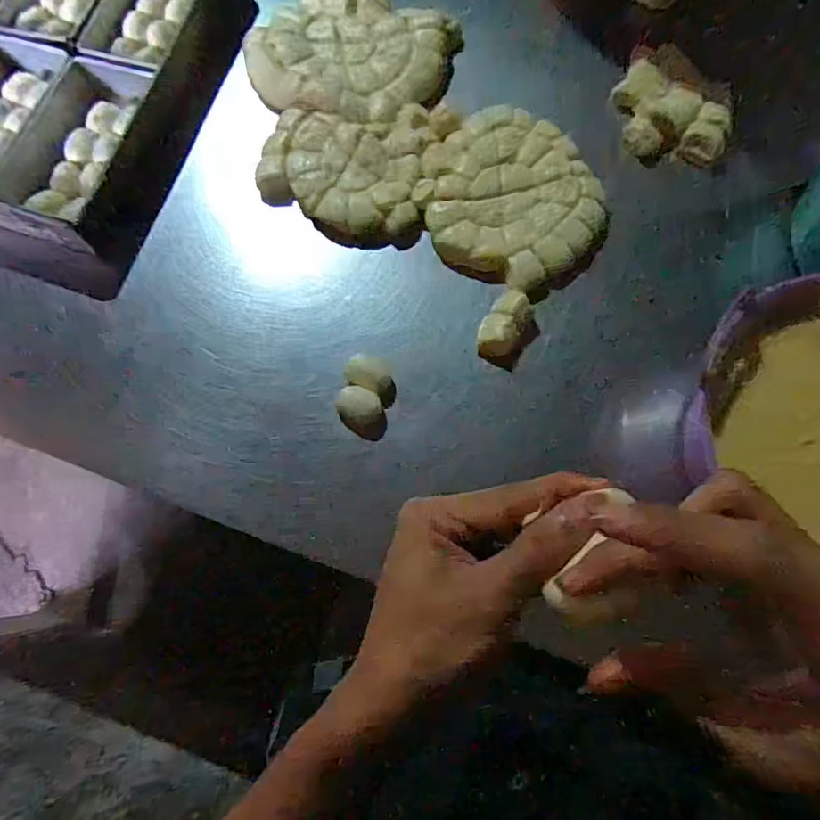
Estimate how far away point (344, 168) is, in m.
0.59
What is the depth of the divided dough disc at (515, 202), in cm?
59.8
